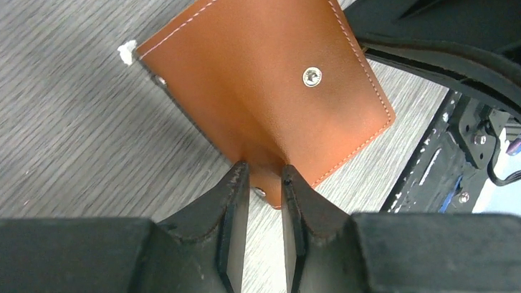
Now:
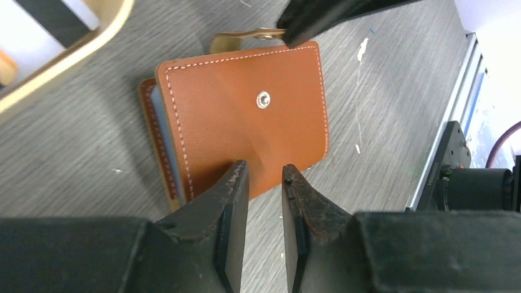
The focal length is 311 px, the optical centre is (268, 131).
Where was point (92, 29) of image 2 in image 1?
out of view
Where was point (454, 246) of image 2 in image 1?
on the gripper
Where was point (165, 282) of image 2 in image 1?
on the gripper
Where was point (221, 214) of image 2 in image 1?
on the gripper
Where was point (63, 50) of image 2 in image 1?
out of view
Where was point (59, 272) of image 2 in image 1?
on the gripper
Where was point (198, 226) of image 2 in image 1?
on the gripper
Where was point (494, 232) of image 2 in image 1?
on the gripper
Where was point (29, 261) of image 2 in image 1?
on the gripper
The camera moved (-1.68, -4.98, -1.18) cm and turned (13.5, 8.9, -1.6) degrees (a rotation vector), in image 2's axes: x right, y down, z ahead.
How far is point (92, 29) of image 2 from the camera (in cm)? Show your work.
In image 1: out of view, so can't triangulate
Estimated depth ≈ 12.0 cm
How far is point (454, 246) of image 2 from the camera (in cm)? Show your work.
In image 1: it moves with the camera, so can't triangulate
Estimated depth ≈ 3.2 cm
